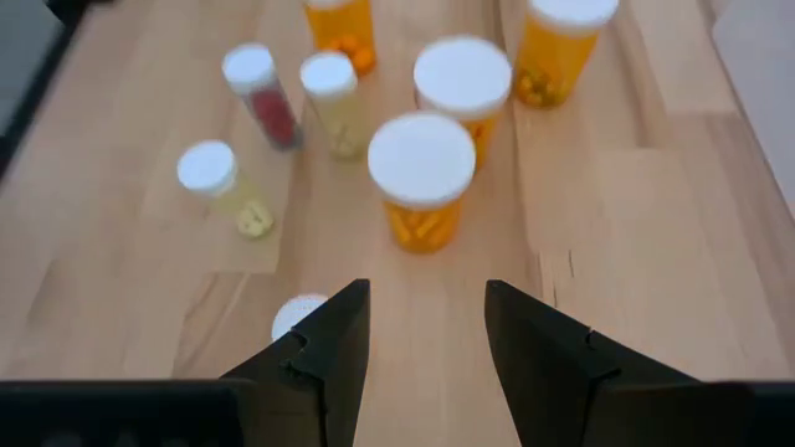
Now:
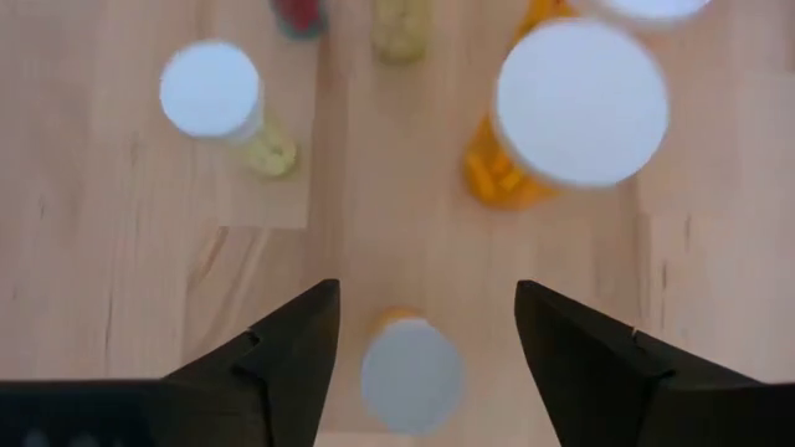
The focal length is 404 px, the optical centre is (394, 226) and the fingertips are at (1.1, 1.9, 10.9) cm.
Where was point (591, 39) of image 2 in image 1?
[426, 125]
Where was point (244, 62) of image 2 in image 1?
[228, 150]
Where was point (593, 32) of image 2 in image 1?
[426, 121]
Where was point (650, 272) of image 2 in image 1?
[543, 295]
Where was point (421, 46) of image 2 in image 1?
[360, 149]
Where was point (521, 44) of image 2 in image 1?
[381, 130]
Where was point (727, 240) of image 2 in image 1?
[604, 267]
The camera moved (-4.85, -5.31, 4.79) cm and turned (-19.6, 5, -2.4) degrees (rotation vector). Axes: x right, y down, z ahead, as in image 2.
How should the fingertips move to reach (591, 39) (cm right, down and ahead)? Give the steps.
In image 1: (426, 125)
Lens distortion: small
Corrected for the turn = (426, 125) rotated by (19.6, -5, 2.4) degrees = (401, -41)
Shift in x = 401 - 591 = -190 px
Pixels from centre = 401 - 394 = 7 px
Depth = (focal length * move right - pixels from centre * move ahead) / shift = (404 * (-4.85) - 7 * 4.79) / (-190) = (-1959.4 - 33.53) / (-190) = -1992.93 / (-190) = 10.5 cm
Right of the camera = (x - centre x) * depth / focal length = (591 - 394) * 10.5 / 404 = 5.1 cm
Down from the camera = (y - centre y) * depth / focal length = (39 - 226) * 10.5 / 404 = -4.9 cm
Offset = (right, down, depth) - fingertips = (5.1, -4.9, 10.5) - (1.1, 1.9, 10.9) = (4.0, -6.8, -0.4) cm
Would the fingertips close on that exact spot? no
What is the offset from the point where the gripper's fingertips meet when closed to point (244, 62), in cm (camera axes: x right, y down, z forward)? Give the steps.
In image 1: (228, 150)
Lens distortion: small
Corrected for the turn = (228, 150) rotated by (19.6, -5, 2.4) degrees = (164, -27)
Shift in y = -27 - 62 = -89 px
Pixels from centre = -27 - 226 = -253 px
Depth = (focal length * move down - pixels from centre * move ahead) / shift = (404 * (-5.31) - (-253) * 4.79) / (-89) = (-2145.24 - (-1211.87)) / (-89) = -933.37 / (-89) = 10.5 cm
Right of the camera = (x - centre x) * depth / focal length = (244 - 394) * 10.5 / 404 = -3.9 cm
Down from the camera = (y - centre y) * depth / focal length = (62 - 226) * 10.5 / 404 = -4.3 cm
Offset = (right, down, depth) - fingertips = (-3.9, -4.3, 10.5) - (1.1, 1.9, 10.9) = (-5.0, -6.2, -0.4) cm
Would the fingertips close on that exact spot? no
